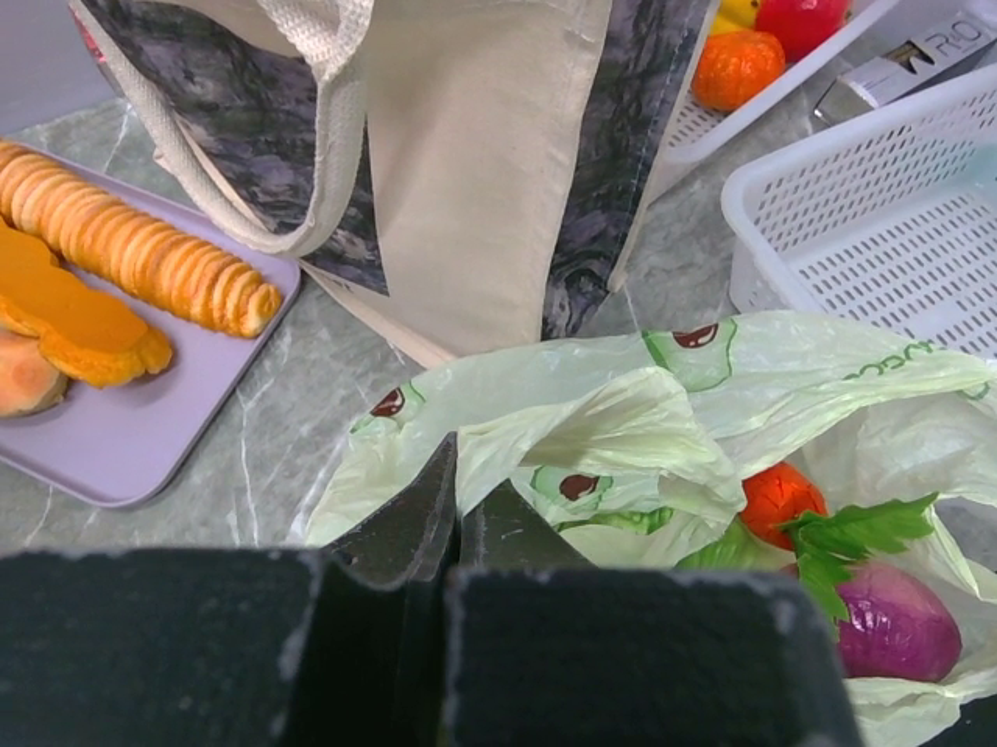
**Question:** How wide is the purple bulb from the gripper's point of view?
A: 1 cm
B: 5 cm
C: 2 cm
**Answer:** B

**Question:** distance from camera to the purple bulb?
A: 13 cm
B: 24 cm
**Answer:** B

